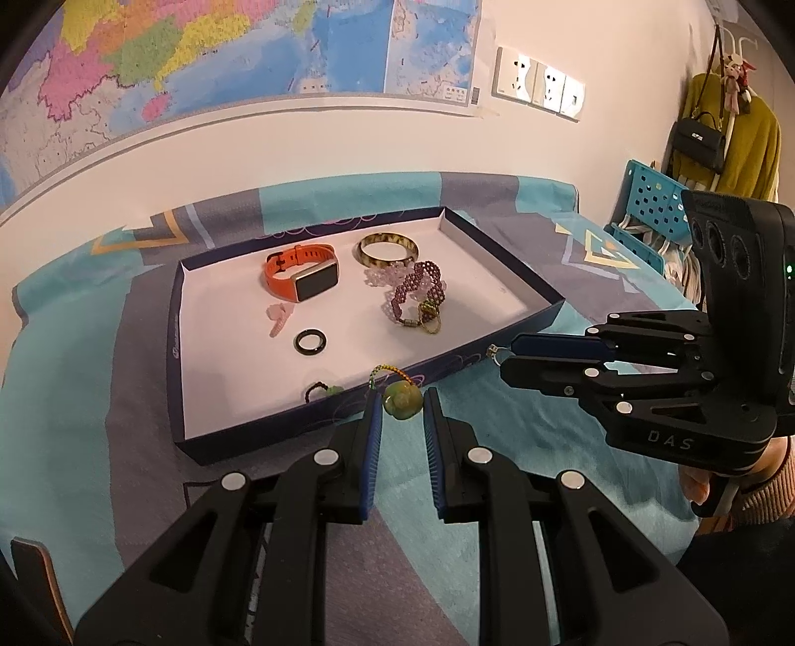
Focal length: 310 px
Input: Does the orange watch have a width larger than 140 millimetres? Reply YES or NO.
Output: NO
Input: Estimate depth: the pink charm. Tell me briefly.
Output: 220 millimetres from the camera.
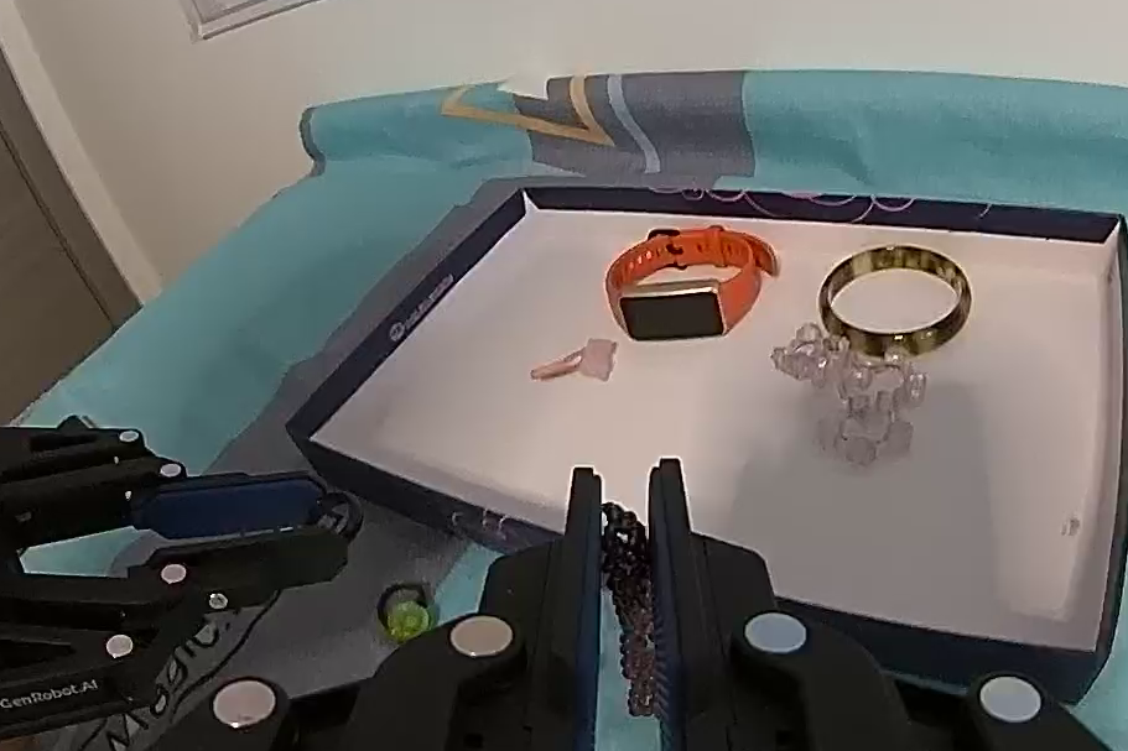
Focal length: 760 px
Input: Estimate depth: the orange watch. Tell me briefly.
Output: 303 millimetres from the camera.
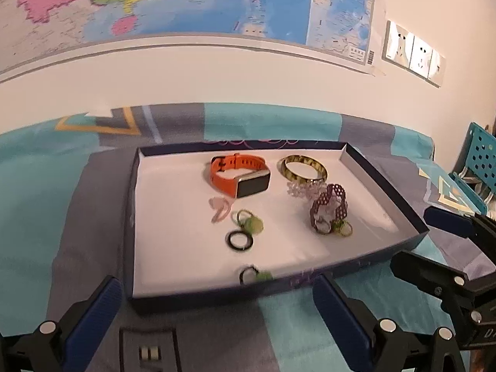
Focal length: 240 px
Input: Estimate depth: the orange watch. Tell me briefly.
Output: 235 millimetres from the camera.
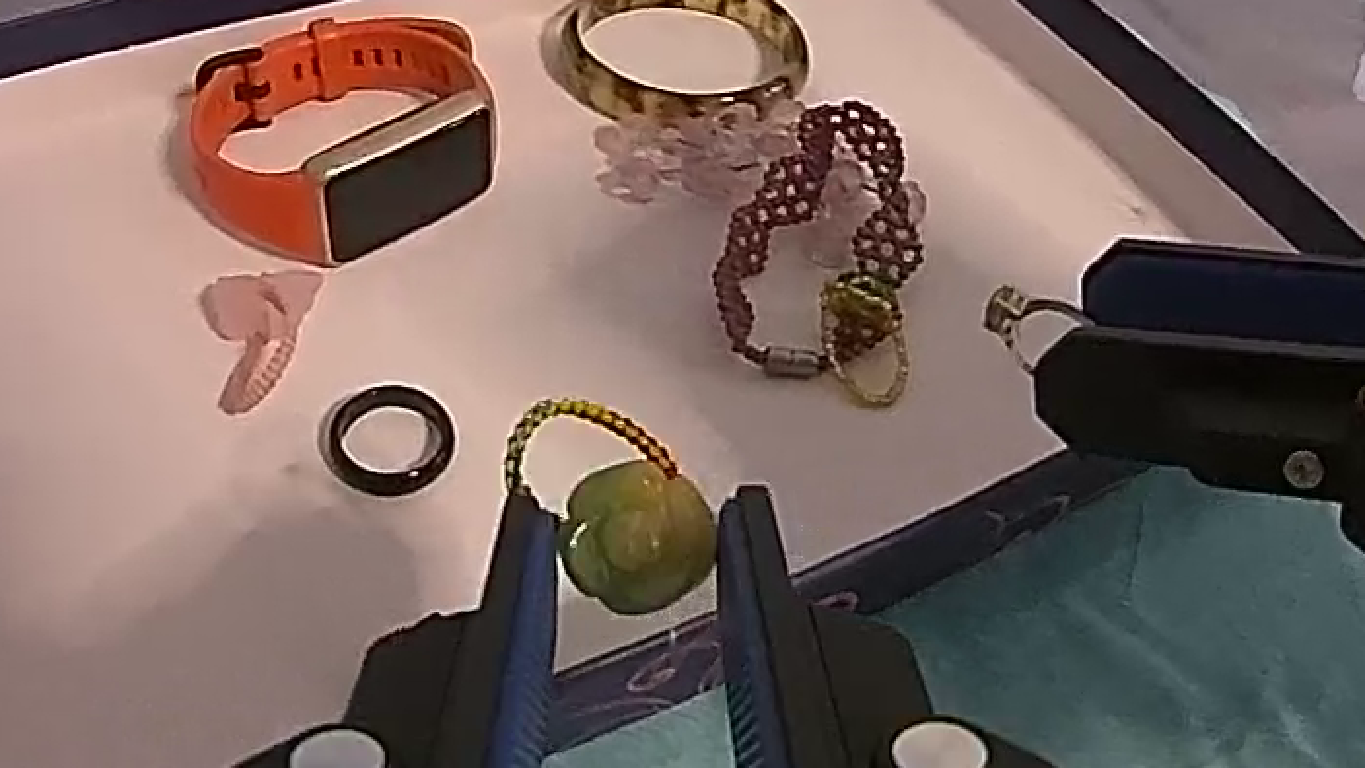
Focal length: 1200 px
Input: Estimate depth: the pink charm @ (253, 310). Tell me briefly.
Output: 217 millimetres from the camera.
